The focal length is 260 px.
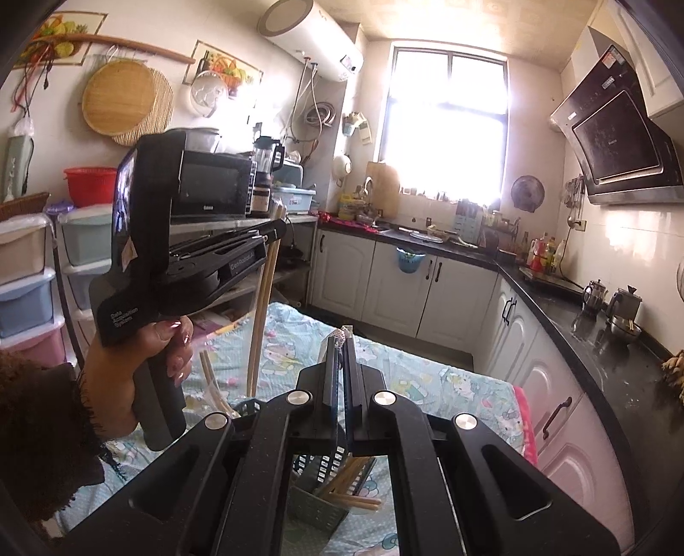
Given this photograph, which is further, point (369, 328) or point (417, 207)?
point (417, 207)

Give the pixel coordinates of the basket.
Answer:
(316, 507)

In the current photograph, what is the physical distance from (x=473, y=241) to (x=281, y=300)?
1.519 meters

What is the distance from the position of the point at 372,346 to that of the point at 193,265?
1.981 ft

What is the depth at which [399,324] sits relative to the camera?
1.760 m

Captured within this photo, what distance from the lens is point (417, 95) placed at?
74.97 inches

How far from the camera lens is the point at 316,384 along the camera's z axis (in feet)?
0.288

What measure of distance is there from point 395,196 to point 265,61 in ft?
4.854

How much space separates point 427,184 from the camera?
204.1 centimetres

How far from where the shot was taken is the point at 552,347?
21.52 inches

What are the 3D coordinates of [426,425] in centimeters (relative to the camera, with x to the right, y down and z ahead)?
(2.4, 4.0, 6.3)

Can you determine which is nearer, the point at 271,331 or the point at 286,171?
the point at 271,331

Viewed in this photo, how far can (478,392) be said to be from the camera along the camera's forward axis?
0.517m

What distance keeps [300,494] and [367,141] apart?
93.68 inches

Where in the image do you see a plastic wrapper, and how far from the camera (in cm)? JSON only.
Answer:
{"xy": [343, 335], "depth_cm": 12.4}

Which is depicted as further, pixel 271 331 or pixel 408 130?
pixel 408 130

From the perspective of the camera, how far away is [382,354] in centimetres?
64.6

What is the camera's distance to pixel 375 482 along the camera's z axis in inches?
11.84

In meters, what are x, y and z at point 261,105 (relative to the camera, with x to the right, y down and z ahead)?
(-0.523, -1.177, 1.415)
